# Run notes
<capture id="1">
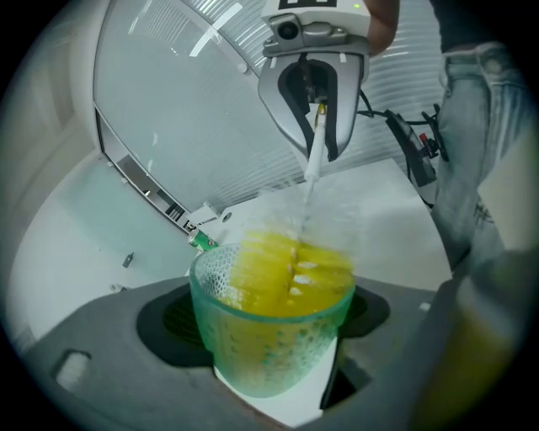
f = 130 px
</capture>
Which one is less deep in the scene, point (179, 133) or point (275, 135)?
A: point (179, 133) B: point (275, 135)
B: point (275, 135)
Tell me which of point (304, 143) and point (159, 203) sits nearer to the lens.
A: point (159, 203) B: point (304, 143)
B: point (304, 143)
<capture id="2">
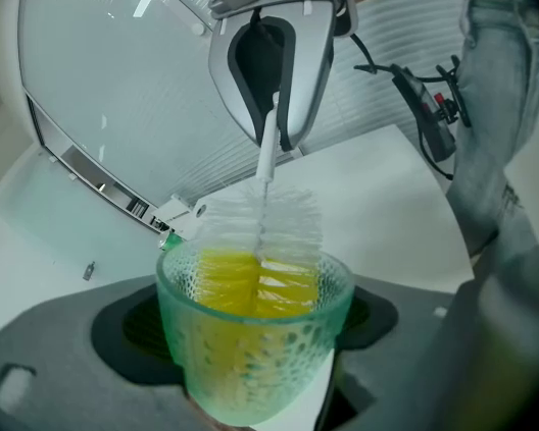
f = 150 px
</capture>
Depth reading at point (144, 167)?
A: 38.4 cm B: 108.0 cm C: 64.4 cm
C: 64.4 cm
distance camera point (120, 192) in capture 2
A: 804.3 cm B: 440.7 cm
B: 440.7 cm
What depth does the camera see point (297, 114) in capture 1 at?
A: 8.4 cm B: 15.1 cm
A: 8.4 cm
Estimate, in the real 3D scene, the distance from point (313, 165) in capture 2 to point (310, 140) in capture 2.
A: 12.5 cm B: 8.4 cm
A: 12.5 cm
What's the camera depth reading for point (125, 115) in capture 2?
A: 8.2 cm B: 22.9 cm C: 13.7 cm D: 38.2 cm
D: 38.2 cm
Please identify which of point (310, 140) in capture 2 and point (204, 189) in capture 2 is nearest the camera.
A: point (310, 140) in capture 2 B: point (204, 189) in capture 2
A: point (310, 140) in capture 2
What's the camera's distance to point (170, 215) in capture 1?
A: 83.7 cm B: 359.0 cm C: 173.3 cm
C: 173.3 cm
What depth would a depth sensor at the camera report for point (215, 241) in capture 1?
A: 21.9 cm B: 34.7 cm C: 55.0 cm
C: 55.0 cm
